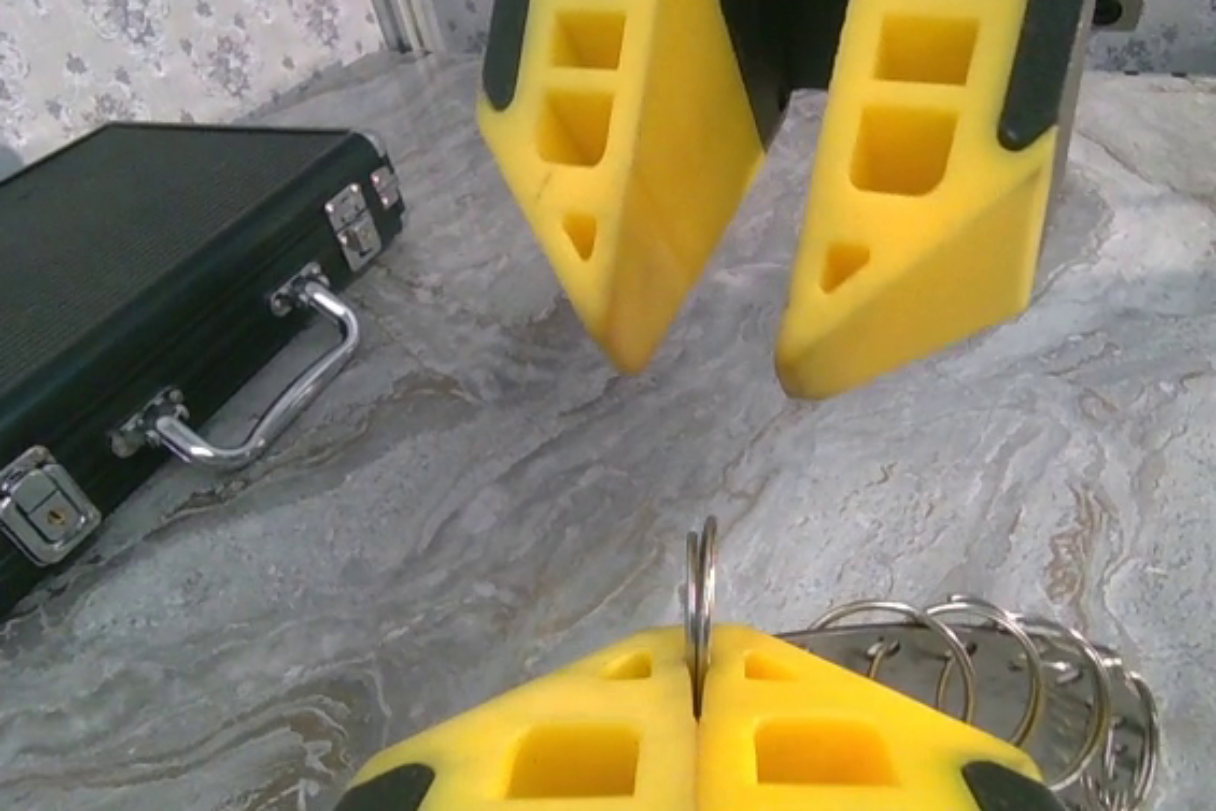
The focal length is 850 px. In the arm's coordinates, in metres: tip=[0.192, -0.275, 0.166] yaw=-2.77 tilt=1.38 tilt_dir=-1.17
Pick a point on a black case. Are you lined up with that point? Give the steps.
Black case: at (140, 252)
Where the gripper would land, going straight down: below the picture
Error right in the picture ≈ -0.256 m
Error up in the picture ≈ 0.271 m
Picture right, in the arm's axes = (cos(yaw), sin(yaw)) = (cos(-2.77), sin(-2.77)) = (-0.932, -0.363)
Picture up, in the arm's axes = (-sin(yaw), cos(yaw)) = (0.363, -0.932)
Move = error right × picture right + error up × picture up = -0.256 × (-0.932, -0.363) + 0.271 × (0.363, -0.932) = (0.337, -0.160) m
Goal = tip + move = (0.192, -0.275) + (0.337, -0.160) = (0.529, -0.435) m
Length of the move = √(0.337² + (-0.160)²) = 0.373 m
Lined up (within 0.02 m)? 0.373 ≥ 0.02, so no
